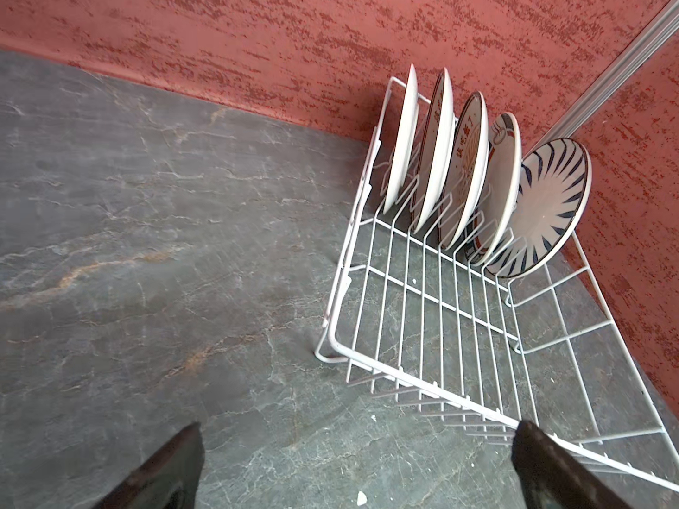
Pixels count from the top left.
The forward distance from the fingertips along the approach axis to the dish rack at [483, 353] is 241 millimetres.
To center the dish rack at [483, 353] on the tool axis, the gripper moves 162 millimetres right and 185 millimetres down.
